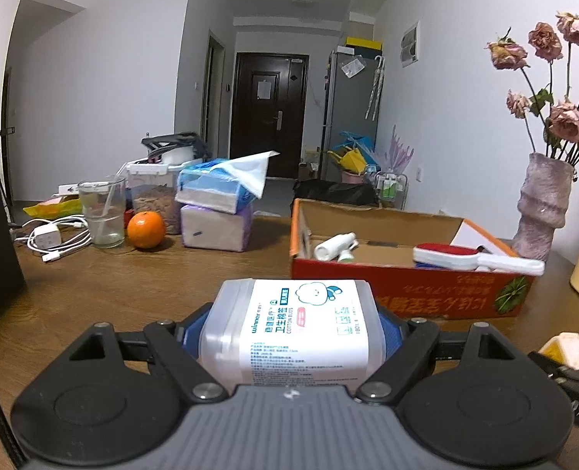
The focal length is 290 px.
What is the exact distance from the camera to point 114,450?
3.4 cm

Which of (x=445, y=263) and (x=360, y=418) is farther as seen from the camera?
(x=445, y=263)

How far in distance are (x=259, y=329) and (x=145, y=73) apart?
9.602 feet

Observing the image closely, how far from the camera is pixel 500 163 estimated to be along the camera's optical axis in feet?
3.105

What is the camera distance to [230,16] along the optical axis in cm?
340.0

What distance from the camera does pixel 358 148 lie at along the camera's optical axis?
2.560 metres

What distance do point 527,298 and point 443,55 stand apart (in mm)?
1659

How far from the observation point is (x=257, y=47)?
3.930 metres

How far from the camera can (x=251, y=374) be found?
0.097 m

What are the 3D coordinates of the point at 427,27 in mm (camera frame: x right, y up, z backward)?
(969, 1471, -1469)

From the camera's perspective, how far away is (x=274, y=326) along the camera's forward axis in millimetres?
106

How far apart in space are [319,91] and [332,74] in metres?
1.725

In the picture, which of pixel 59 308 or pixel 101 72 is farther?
pixel 101 72

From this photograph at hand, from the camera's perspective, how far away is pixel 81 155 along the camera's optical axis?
2.406 meters

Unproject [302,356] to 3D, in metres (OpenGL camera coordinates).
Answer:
(0.004, -0.044, -0.097)

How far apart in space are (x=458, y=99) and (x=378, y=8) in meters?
2.368

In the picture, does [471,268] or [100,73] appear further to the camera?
[100,73]
